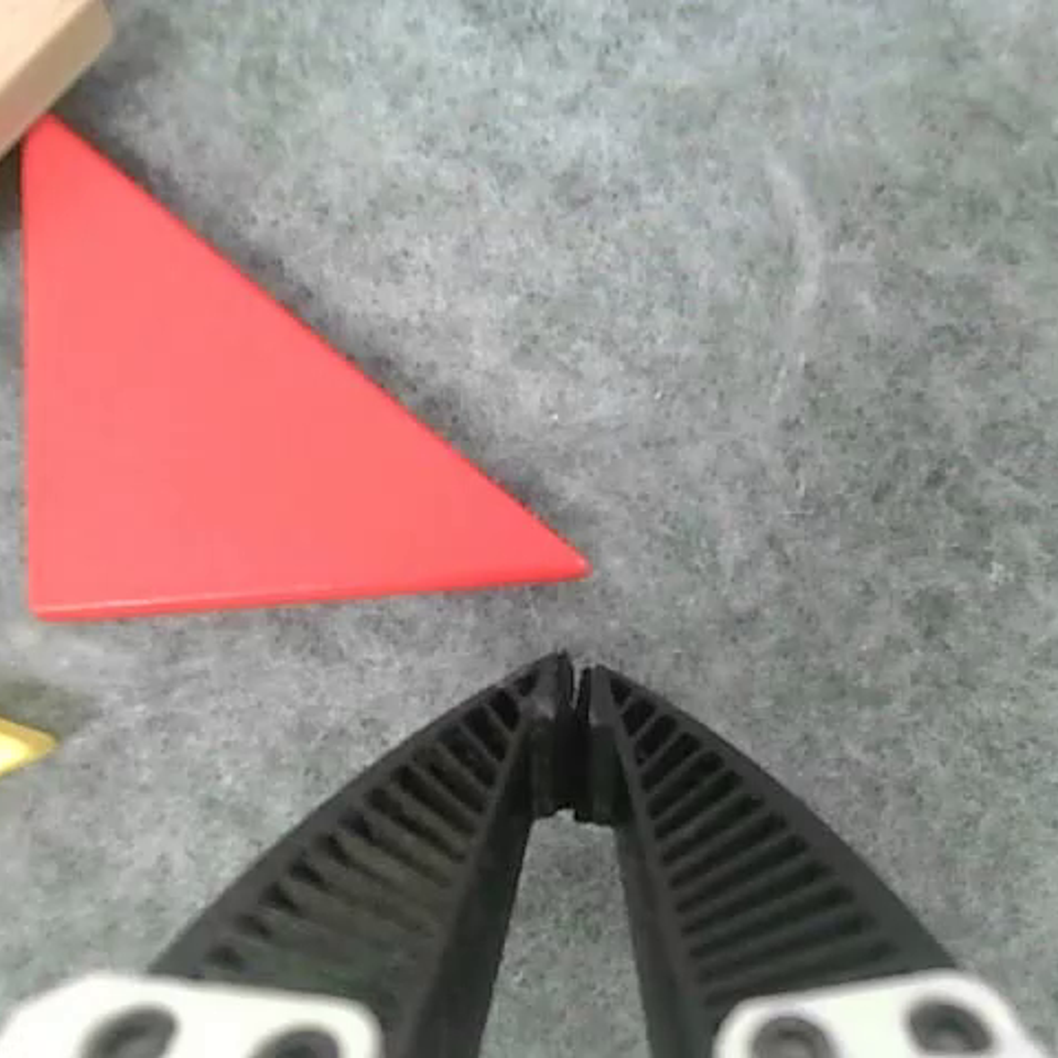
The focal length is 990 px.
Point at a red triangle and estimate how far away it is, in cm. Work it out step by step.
Location: (186, 417)
Edge pixels: (84, 621), (319, 338)
Span in pixels = sqrt((319 - 84)**2 + (621 - 338)**2) = 368 px
Real span ~ 4.5 cm
Depth = focal length * real span / span in pixels = 990 * 4.5 / 368 = 12.1 cm
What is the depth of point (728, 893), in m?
0.09
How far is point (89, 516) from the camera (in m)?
0.12
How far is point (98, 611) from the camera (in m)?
0.12
